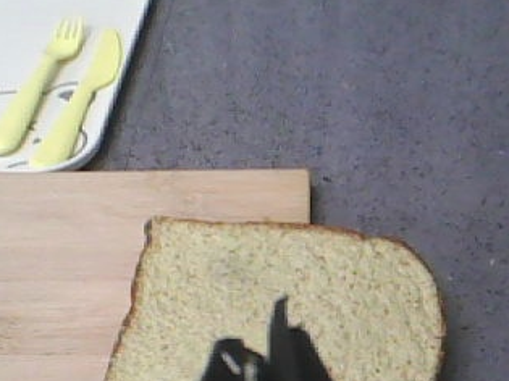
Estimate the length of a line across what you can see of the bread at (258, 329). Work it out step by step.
True size ≈ 14.0 cm
Edges: (121, 329), (443, 329)
Size in the image = 443 - 121 = 322 px
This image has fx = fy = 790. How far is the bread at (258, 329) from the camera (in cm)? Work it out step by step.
Depth = focal length * true size / size in the image = 790 * 14.0 / 322 = 34.3 cm
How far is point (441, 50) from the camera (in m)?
0.565
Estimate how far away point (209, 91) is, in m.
0.545
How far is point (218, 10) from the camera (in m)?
0.630
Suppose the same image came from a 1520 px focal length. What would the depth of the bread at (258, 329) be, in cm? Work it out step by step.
Depth = focal length * true size / size in the image = 1520 * 14.0 / 322 = 66.1 cm
